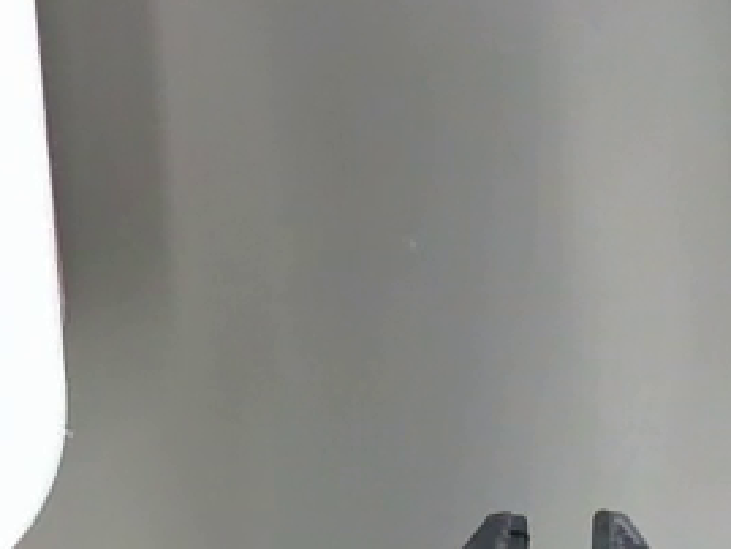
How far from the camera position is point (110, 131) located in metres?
0.290

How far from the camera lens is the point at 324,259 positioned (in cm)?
28.5

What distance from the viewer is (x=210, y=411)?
0.287 m

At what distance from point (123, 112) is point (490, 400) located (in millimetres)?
119

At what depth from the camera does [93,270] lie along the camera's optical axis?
0.290 meters

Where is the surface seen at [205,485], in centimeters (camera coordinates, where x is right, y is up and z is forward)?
(-4.2, -5.6, 28.7)

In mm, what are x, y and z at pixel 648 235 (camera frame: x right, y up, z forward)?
(75, 11, 277)

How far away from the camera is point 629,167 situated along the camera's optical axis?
0.278 meters

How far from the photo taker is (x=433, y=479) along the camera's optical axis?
282 millimetres

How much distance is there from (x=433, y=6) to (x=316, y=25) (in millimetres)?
30

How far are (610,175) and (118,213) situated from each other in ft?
0.418

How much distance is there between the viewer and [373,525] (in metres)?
0.283

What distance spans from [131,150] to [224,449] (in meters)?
0.080

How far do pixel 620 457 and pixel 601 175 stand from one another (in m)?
0.076

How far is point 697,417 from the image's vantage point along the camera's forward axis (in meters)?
0.275

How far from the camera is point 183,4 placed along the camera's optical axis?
0.947ft

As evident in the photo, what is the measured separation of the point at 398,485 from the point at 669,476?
74 millimetres

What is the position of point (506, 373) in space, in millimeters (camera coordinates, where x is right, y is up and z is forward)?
(38, -26, 280)
